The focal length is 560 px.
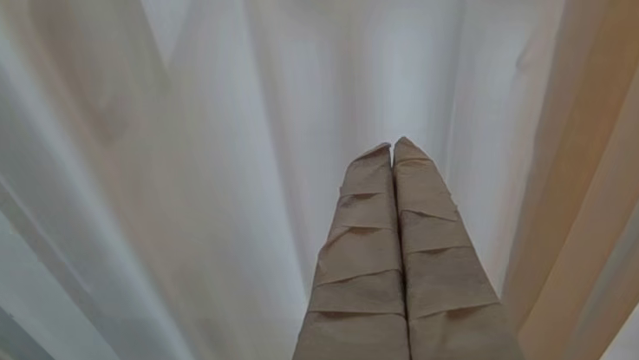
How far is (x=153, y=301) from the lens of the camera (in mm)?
851

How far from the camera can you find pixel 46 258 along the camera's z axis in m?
0.790

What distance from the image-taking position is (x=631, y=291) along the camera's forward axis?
667mm

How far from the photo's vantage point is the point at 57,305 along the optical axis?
0.876 meters

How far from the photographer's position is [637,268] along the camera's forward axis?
2.097 ft
